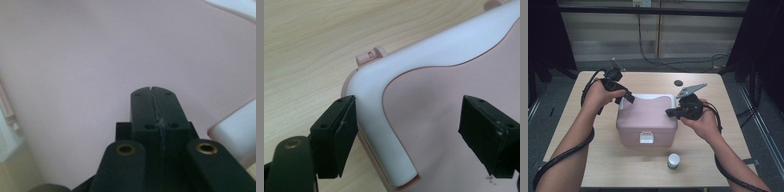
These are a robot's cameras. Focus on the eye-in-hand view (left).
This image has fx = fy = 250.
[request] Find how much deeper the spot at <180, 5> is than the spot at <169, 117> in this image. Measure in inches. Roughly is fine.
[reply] about 3 inches
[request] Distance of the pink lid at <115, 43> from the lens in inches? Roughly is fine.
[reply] about 6 inches
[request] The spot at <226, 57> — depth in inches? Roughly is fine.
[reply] about 5 inches
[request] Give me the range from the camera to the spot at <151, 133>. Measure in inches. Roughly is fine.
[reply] about 3 inches
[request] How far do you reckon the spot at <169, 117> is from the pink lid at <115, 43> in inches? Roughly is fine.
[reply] about 3 inches
